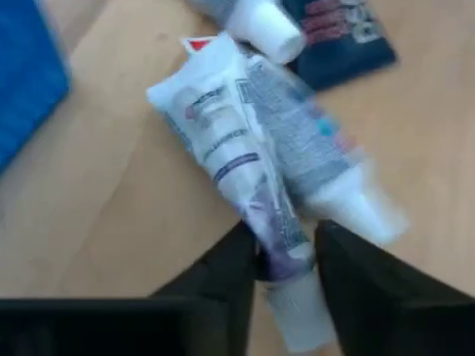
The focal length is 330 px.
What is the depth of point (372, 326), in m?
0.066
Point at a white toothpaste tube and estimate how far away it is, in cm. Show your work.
Location: (196, 100)
Endpoints: (187, 62), (330, 319)
Size in pixels = √((330 - 187)² + (319 - 62)²) = 294 px
Real size ≈ 9.3 cm
Depth = focal length · real size / size in pixels = 330 · 9.3 / 294 = 10.4 cm
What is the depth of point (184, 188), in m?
0.125
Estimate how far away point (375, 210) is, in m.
0.101
